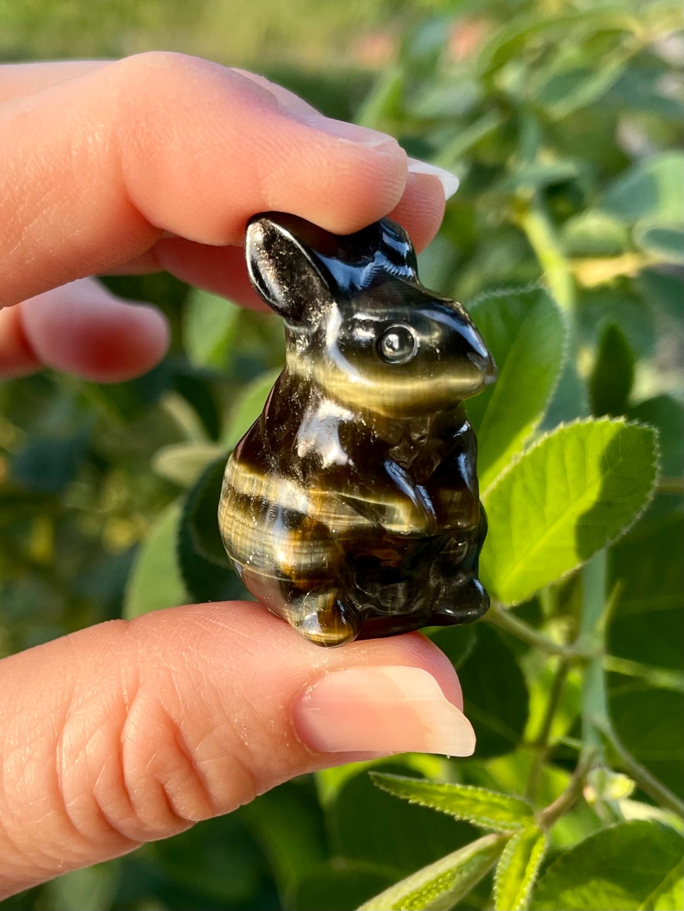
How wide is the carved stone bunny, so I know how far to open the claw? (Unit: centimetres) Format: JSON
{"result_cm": 2.2}
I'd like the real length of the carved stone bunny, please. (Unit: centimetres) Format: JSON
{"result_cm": 3.8}
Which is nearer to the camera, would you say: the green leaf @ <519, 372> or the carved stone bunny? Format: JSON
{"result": "carved stone bunny"}
